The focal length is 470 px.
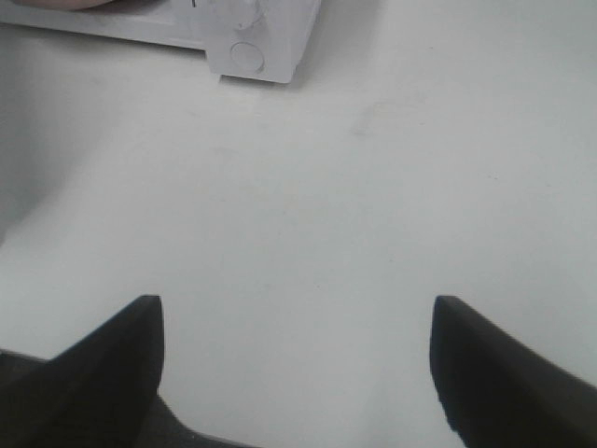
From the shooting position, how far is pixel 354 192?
44.0 centimetres

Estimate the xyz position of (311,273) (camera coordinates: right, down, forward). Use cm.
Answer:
(1.0, 5.6, 39.4)

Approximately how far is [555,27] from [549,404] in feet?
2.016

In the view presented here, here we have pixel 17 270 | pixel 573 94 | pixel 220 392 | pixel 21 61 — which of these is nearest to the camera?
pixel 220 392

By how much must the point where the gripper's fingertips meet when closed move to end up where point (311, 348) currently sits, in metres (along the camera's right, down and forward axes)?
(0.009, 0.078, 0.238)

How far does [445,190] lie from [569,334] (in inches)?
6.05

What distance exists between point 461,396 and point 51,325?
0.363 m

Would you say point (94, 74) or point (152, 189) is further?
point (94, 74)

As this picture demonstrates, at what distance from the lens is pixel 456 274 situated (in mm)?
390

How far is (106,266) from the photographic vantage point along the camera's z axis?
0.403 metres

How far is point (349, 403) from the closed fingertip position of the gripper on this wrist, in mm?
244

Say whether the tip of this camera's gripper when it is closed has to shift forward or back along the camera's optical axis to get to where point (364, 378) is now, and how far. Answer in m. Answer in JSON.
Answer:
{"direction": "forward", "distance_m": 0.225}

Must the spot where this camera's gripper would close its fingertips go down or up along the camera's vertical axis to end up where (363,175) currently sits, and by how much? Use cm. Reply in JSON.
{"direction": "up", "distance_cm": 6.1}

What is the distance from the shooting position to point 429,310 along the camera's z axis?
1.223 ft

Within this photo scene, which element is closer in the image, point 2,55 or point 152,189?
point 152,189

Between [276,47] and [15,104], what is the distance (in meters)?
0.297

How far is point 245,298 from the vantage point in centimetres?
38.3

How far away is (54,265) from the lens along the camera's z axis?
40.5 cm

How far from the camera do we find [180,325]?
0.372 metres

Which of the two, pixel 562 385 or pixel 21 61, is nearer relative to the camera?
pixel 562 385

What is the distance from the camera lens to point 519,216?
0.420 meters

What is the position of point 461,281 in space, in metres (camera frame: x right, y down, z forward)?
(0.134, 0.062, 0.386)

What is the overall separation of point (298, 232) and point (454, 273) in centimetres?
13.7

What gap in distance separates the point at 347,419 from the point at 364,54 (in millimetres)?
397

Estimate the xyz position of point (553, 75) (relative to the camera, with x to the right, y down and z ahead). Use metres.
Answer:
(0.282, -0.145, 0.521)

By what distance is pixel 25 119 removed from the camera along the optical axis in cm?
50.4

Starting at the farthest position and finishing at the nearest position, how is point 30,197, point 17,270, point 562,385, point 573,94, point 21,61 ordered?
1. point 21,61
2. point 573,94
3. point 30,197
4. point 17,270
5. point 562,385
